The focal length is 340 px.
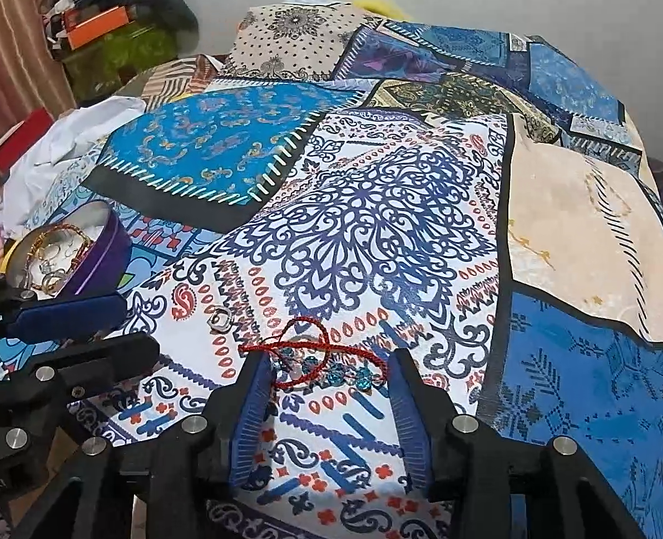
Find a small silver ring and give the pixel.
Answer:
(222,320)

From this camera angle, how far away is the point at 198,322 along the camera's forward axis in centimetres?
13.6

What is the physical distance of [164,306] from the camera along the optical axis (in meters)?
0.142

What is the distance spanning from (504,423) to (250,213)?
195 millimetres

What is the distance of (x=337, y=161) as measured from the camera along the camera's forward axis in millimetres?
255

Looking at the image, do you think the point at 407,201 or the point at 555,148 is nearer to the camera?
the point at 407,201

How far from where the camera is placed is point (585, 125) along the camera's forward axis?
39.2 centimetres

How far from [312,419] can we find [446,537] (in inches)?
2.33

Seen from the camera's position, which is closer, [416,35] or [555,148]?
[555,148]

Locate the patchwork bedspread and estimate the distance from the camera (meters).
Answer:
(391, 219), 0.158 meters

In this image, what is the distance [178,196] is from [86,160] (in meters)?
0.166

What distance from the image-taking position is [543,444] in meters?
0.094

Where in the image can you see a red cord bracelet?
(313, 352)

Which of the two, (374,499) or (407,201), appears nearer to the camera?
(374,499)

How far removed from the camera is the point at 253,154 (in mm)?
263

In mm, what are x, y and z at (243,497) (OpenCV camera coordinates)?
(-26, 68, 84)

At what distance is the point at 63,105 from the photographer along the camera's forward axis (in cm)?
119.2

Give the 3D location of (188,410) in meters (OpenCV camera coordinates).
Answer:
(-0.051, 0.050, 0.108)

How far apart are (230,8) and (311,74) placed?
1237 mm

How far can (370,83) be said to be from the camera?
0.396m
